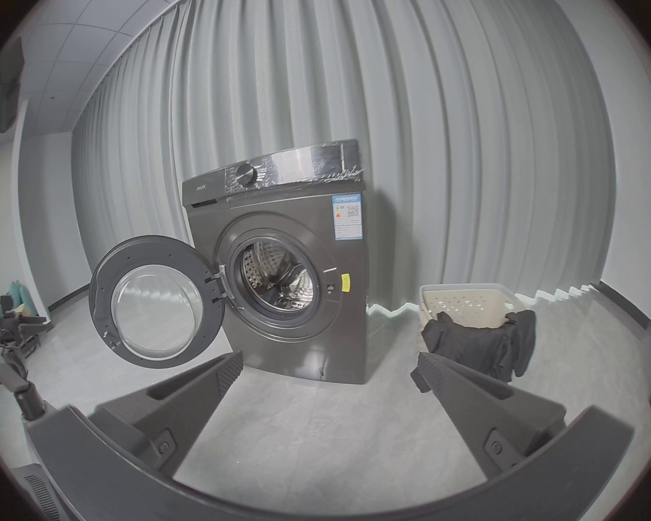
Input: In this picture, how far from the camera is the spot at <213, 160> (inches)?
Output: 39.4 inches.
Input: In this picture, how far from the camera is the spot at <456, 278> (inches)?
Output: 39.0 inches.
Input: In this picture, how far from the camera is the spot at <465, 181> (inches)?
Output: 31.8 inches.
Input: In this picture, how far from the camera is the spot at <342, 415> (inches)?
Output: 22.6 inches.
